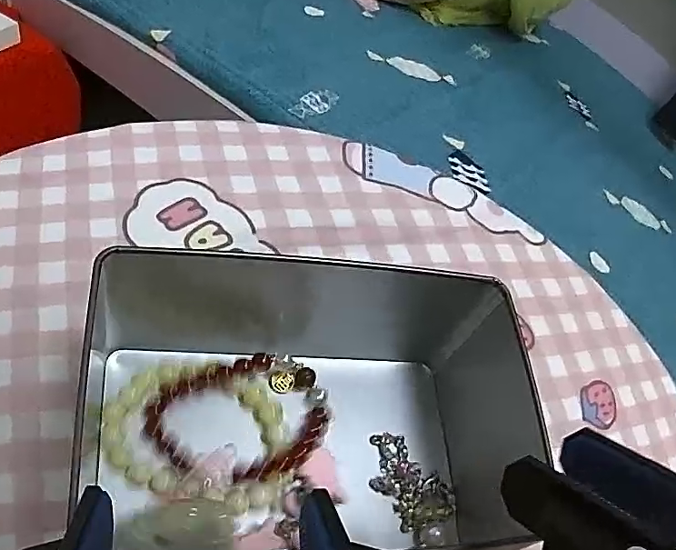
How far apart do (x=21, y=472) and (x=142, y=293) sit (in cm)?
8.2

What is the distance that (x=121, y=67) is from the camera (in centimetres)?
93.4

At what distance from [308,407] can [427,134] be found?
0.732 metres

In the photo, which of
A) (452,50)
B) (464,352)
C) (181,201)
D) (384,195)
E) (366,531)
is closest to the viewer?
(366,531)

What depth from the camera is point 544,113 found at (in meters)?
1.072

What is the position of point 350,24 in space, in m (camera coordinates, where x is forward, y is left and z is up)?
(1.052, -0.047, 0.505)

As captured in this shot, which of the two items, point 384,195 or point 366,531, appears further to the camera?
point 384,195

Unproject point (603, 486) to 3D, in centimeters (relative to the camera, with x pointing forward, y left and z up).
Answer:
(14.0, -8.0, -5.6)

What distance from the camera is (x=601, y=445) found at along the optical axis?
0.144 meters

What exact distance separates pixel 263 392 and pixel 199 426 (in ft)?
0.096

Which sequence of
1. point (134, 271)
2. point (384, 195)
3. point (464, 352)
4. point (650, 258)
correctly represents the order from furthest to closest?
1. point (650, 258)
2. point (384, 195)
3. point (464, 352)
4. point (134, 271)

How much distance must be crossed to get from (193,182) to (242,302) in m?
0.110

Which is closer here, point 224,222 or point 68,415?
point 68,415

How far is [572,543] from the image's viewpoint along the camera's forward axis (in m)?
0.112

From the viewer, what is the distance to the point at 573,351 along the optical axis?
11.49 inches

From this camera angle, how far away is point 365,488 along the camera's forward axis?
0.208 m

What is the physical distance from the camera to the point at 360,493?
0.206m

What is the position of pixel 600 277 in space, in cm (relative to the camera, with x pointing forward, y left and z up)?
(80.2, -41.0, 1.0)

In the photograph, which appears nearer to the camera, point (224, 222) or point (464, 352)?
point (464, 352)

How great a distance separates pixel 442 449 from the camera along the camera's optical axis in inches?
8.98

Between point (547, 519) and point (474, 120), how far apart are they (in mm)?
915

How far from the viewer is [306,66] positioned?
0.896 meters

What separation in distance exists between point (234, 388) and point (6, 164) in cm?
17.3
